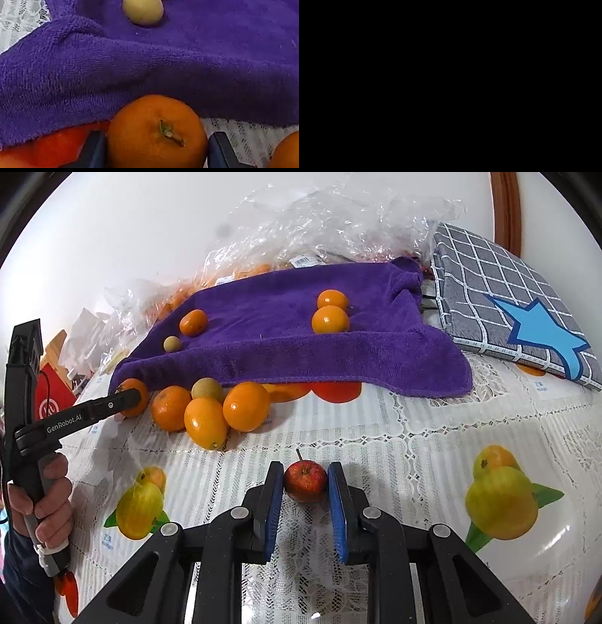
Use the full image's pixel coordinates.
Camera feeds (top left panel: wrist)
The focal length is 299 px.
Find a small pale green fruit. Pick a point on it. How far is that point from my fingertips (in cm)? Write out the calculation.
Where the fingertips would meet: at (156, 140), depth ≈ 13.1 cm
Small pale green fruit: at (143, 7), depth ≈ 17.8 cm
Ahead = object depth - fingertip depth = 17.8 - 13.1 = 4.7 cm
Right of the fingertips ≈ -0.8 cm
Down from the fingertips ≈ -6.8 cm
Total distance = √(ahead² + right² + down²) = √(4.7² + (-0.8)² + (-6.8)²) = 8.3 cm
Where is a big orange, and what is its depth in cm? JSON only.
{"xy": [157, 144], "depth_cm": 10.2}
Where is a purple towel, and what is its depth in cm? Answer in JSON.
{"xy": [211, 28], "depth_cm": 21.0}
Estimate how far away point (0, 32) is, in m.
0.161
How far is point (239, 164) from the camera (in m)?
0.092
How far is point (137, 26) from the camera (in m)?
0.189
